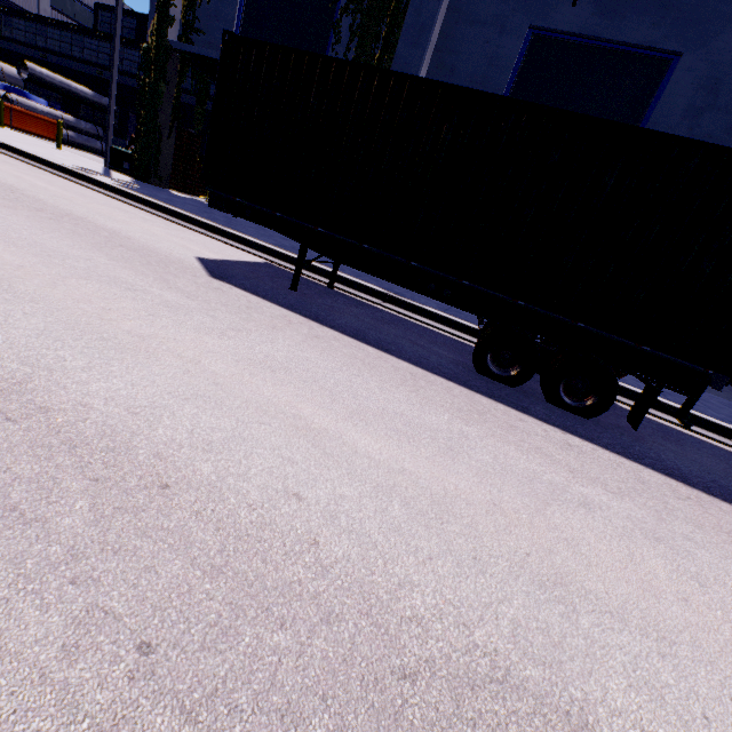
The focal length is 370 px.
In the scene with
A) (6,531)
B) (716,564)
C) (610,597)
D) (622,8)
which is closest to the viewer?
(6,531)

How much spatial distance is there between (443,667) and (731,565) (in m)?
2.93

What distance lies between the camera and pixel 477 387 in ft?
16.4

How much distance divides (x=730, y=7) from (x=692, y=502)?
12.7m

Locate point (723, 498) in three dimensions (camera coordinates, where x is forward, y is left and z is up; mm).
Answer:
(4145, -4047, -1496)

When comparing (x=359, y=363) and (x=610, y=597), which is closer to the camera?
(x=610, y=597)

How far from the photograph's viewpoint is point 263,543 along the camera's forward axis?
169cm

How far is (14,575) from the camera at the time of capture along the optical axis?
126cm

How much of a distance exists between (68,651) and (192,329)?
294 cm

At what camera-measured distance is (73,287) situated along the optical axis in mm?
3670

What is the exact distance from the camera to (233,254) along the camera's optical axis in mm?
8250

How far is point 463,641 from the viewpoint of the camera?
1568 mm

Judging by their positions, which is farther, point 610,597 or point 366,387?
point 366,387

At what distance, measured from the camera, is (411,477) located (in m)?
2.55

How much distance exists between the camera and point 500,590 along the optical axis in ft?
6.18

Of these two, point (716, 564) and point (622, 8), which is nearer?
point (716, 564)

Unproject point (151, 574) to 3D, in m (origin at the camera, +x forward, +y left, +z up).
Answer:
(1.41, 0.82, -0.80)

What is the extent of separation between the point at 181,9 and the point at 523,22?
12.4 meters

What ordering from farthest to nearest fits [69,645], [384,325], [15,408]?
[384,325], [15,408], [69,645]

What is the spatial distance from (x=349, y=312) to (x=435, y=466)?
429 centimetres

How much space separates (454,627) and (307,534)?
0.78 meters

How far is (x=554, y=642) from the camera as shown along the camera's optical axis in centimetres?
171

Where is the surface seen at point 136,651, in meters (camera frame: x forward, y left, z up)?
(1.18, 0.74, -0.92)
